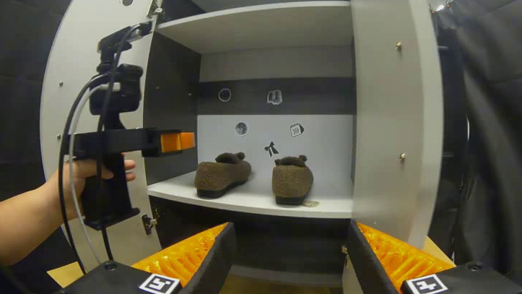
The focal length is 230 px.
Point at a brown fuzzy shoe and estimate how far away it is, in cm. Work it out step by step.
Location: (294, 178)
Opposite edges: (272, 180), (312, 180)
Size in the image = 312 − 272 = 40 px
Actual size ≈ 7.9 cm
Distance from the camera = focal length × actual size ÷ size in the image = 230 × 7.9 ÷ 40 = 45.4 cm
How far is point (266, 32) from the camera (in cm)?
54.5
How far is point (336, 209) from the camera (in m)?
0.395
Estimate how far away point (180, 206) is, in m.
0.564
